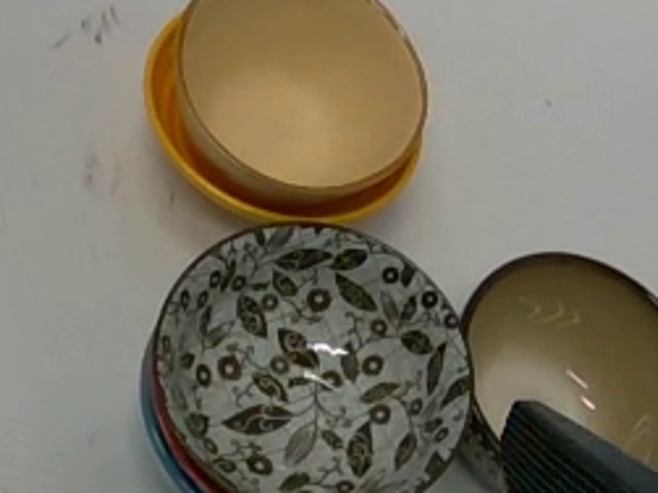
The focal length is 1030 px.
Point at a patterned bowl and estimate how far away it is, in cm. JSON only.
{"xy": [310, 350], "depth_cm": 41.6}
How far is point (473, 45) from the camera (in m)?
0.558
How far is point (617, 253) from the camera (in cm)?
51.8
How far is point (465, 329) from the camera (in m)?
0.410
